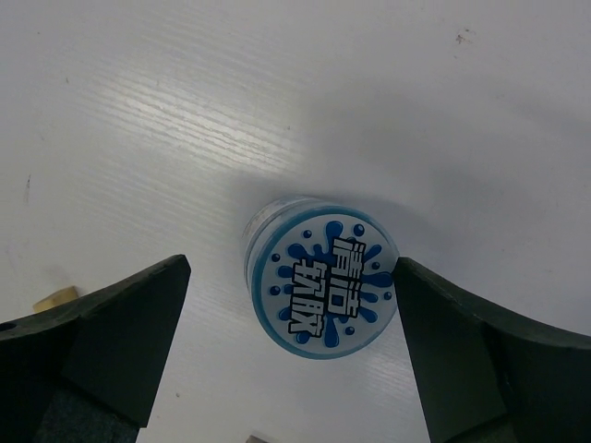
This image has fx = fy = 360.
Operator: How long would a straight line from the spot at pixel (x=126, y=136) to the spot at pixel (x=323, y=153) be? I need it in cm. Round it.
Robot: 11cm.
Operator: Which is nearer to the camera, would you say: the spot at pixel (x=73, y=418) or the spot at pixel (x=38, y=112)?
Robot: The spot at pixel (x=73, y=418).
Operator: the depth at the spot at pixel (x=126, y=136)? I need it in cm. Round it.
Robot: 21cm.
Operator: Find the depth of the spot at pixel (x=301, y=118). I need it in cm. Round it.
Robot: 20cm.
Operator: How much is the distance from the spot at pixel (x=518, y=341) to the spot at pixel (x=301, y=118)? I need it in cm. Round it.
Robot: 16cm.
